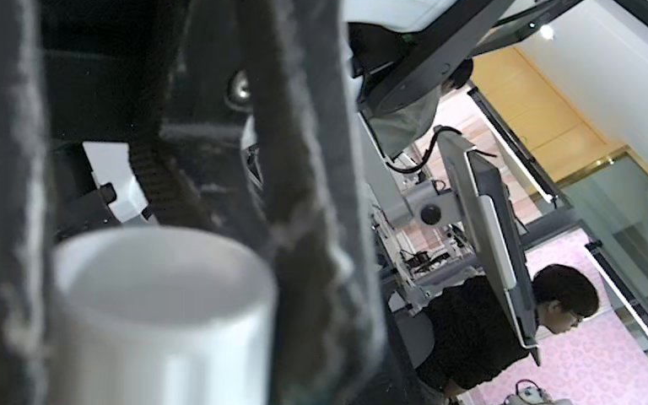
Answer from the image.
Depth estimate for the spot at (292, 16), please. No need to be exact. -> It's roughly 7 centimeters from the lens.
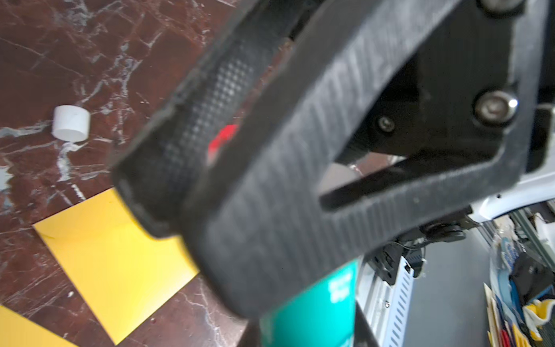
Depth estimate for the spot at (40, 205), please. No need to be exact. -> It's roughly 24 centimeters from the lens.
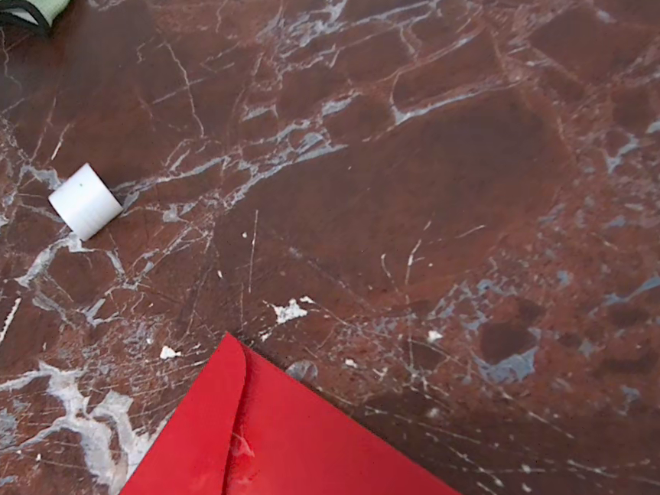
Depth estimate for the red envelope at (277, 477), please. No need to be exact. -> It's roughly 17 centimeters from the lens.
